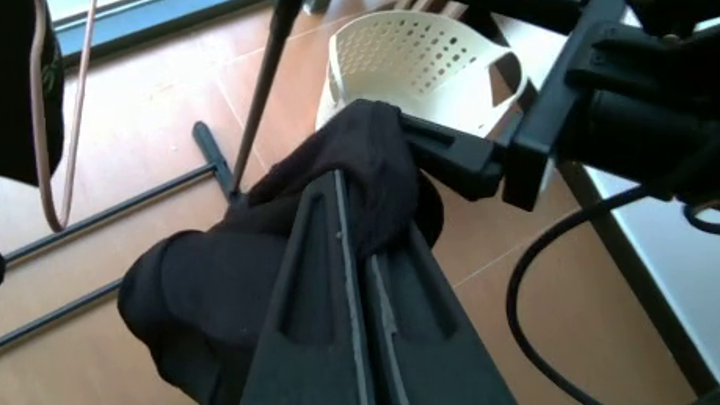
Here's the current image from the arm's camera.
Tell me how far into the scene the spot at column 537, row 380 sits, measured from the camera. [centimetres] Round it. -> About 137 cm.
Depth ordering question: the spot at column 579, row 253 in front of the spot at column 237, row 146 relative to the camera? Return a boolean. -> False
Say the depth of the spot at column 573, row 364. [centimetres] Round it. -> About 140 cm.
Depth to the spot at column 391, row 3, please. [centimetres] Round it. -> About 153 cm.
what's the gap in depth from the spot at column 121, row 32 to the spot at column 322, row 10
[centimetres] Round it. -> About 26 cm.
